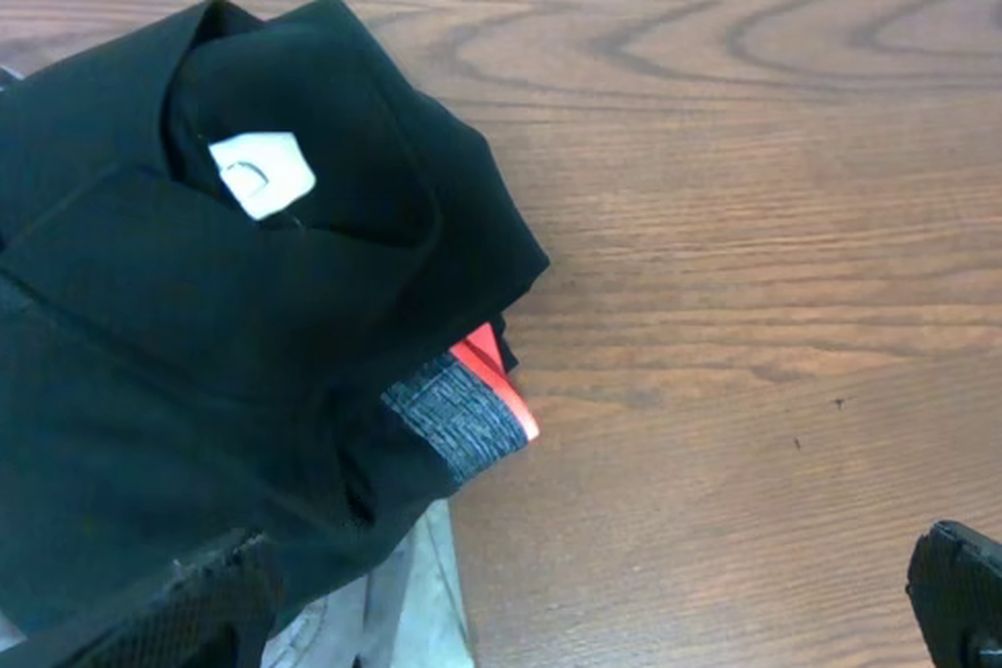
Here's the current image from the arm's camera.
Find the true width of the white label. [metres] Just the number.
0.028
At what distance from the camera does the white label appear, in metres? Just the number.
0.243
